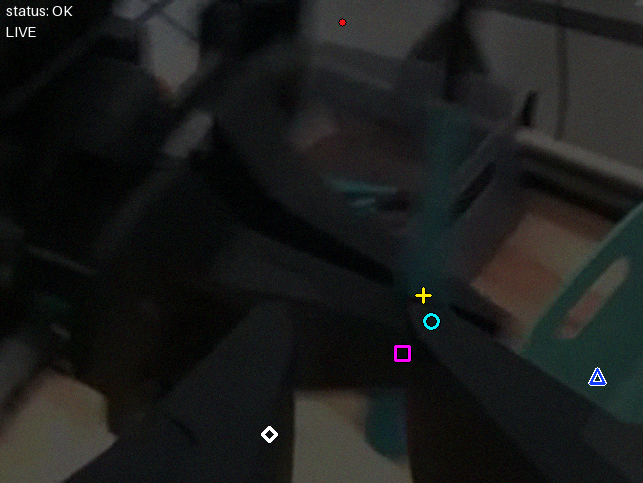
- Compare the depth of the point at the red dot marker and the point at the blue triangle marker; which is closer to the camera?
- The closer one is the point at the blue triangle marker.
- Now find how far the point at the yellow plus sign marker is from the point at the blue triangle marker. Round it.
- They're about 26 cm apart.
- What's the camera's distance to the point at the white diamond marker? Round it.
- Roughly 7 cm from the viewpoint.
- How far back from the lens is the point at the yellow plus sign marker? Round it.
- Estimated at 17 cm.
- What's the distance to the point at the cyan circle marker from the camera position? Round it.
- It's about 10 cm away.
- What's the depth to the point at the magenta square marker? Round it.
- The camera is 17 cm from the point at the magenta square marker.
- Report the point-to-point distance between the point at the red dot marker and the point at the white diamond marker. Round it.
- Roughly 228 cm.
